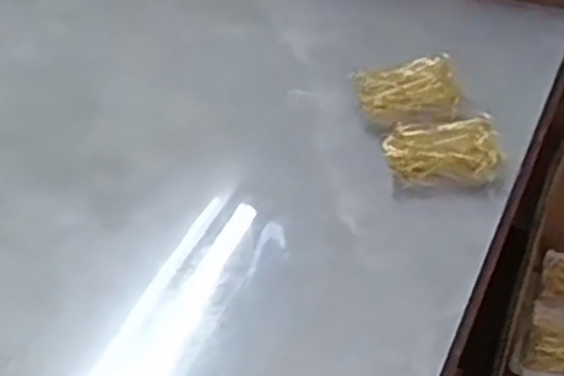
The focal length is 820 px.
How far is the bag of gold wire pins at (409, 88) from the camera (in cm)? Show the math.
Opposite edges: (359, 105), (457, 81)
Physical size ≈ 7.3 cm
Size in the image = √((457 - 359)² + (105 - 81)²) = 101 px
Distance = focal length × physical size / size in the image = 820 × 7.3 / 101 = 59.3 cm
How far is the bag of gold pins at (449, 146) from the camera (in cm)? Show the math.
Opposite edges: (386, 162), (500, 146)
Physical size ≈ 7.7 cm
Size in the image = √((500 - 386)² + (162 - 146)²) = 115 px
Distance = focal length × physical size / size in the image = 820 × 7.7 / 115 = 54.9 cm
